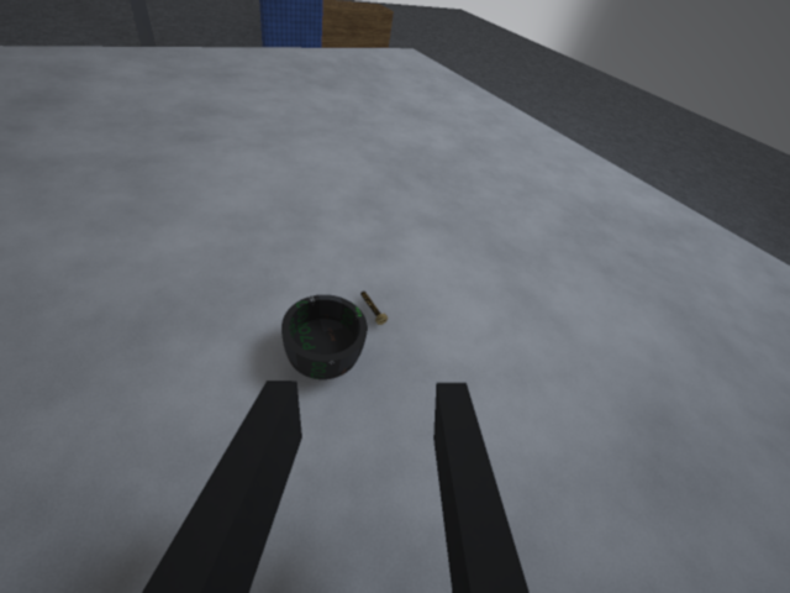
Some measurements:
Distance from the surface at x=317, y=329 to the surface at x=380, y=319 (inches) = 1.4
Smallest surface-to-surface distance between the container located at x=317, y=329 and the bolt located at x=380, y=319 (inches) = 0.5
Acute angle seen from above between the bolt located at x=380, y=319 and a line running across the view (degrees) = 58
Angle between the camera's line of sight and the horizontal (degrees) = 46
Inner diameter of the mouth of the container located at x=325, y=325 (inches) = 1.4
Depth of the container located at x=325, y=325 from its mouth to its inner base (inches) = 0.6
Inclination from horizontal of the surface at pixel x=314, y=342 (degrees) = 0
